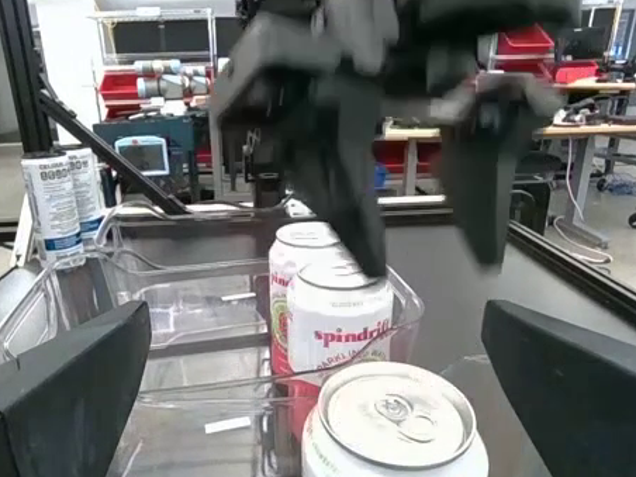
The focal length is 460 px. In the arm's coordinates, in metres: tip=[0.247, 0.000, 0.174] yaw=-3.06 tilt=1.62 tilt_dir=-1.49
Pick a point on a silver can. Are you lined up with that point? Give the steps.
Silver can: at (390, 427)
Spot straight below the gripper: below the image
Gap right in the image ≈ 0.028 m
Gap up in the image ≈ 0.035 m
Image right, in the arm's axes = (cos(yaw), sin(yaw)) = (cos(-3.06), sin(-3.06)) = (-0.997, -0.082)
Image up, in the arm's axes = (-sin(yaw), cos(yaw)) = (0.082, -0.997)
Move = gap right × image right + gap up × image up = 0.028 × (-0.997, -0.082) + 0.035 × (0.082, -0.997) = (-0.025, -0.037) m
Target = tip + move = (0.247, 0.000) + (-0.025, -0.037) = (0.222, -0.037) m
Length of the move = √((-0.025)² + (-0.037)²) = 0.045 m
Lined up (within 0.02 m)? 0.045 ≥ 0.02, so no
